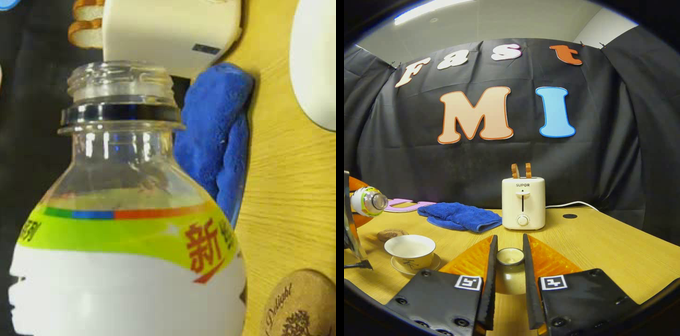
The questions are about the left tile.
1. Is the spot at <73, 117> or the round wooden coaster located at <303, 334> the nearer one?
the spot at <73, 117>
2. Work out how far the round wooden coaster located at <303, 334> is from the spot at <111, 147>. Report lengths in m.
0.234 m
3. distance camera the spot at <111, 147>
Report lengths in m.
0.094 m
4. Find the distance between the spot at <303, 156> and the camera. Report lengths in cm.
28.5 cm
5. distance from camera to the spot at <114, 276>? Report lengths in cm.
7.2 cm
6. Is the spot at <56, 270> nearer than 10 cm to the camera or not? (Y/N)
Y
